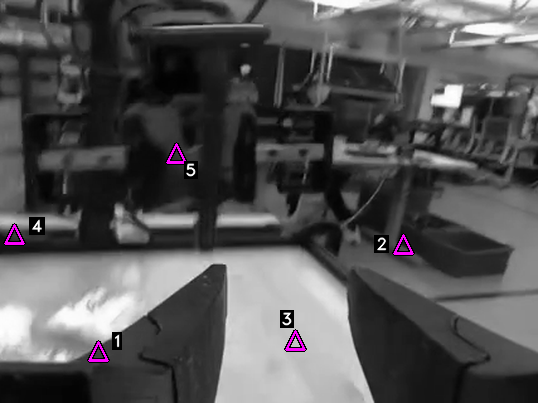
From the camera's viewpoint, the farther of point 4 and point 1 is point 4.
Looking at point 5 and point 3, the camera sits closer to point 5.
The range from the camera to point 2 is 331.1 centimetres.
